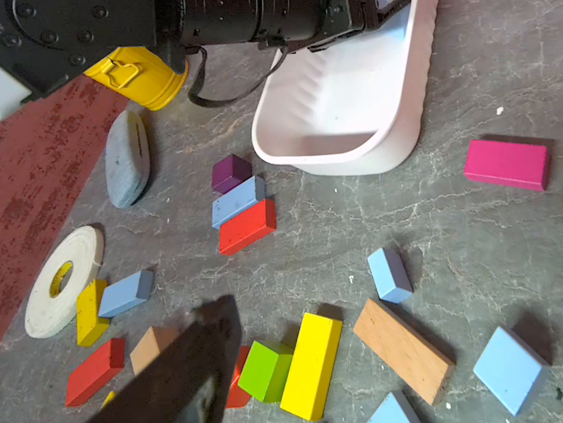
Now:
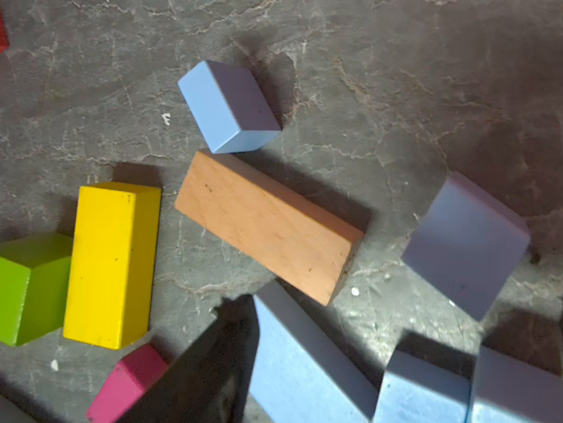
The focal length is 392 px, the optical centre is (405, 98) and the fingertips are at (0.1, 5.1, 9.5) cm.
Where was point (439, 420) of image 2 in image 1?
out of view
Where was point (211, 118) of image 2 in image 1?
[381, 279]
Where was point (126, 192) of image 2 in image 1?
[328, 319]
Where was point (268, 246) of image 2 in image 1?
[401, 361]
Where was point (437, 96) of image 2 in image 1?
[501, 281]
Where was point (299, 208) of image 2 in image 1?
[420, 340]
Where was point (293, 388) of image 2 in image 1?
out of view
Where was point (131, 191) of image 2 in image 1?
[330, 319]
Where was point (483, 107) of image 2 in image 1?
[527, 290]
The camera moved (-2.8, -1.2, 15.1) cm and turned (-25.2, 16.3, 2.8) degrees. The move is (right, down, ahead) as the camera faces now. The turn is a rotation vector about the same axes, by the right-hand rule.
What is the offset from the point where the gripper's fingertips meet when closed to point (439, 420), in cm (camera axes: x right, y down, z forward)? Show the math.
In image 1: out of view, so can't triangulate
Estimated depth: about 13.2 cm
Right of the camera: about 1.2 cm
Down from the camera: about 10.2 cm
From the fingertips = (right, down, depth) - fingertips = (1.2, 10.2, 13.2) - (0.1, 5.1, 9.5) = (1.1, 5.1, 3.7) cm
Between the fingers? no
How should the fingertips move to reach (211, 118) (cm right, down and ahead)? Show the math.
In image 1: (381, 279)
Lens distortion: small
With the camera's turn undone = (381, 279) rotated by (25.2, -16.3, -2.8) degrees = (275, 102)
Shift in x = 275 - 211 = 64 px
Pixels from centre = 275 - 405 = -130 px
Depth = (focal length * move right - pixels from centre * move ahead) / shift = (392 * (-2.8) - (-130) * 15.1) / 64 = (-1097.6 - (-1963)) / 64 = 865.4 / 64 = 13.5 cm
Right of the camera = (x - centre x) * depth / focal length = (211 - 405) * 13.5 / 392 = -6.7 cm
Down from the camera = (y - centre y) * depth / focal length = (118 - 98) * 13.5 / 392 = 0.7 cm
From the fingertips = (right, down, depth) - fingertips = (-6.7, 0.7, 13.5) - (0.1, 5.1, 9.5) = (-6.8, -4.4, 4.0) cm
Between the fingers? no
